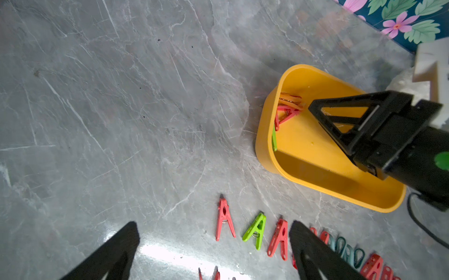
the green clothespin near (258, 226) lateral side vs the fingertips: Right.
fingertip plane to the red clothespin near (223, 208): 4.3 inches.
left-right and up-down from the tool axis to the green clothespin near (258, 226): Right 2.6 inches / down 5.7 inches.
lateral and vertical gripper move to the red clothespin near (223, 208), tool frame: Right 0.4 inches / down 4.3 inches.
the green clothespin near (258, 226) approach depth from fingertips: 4.1 inches.
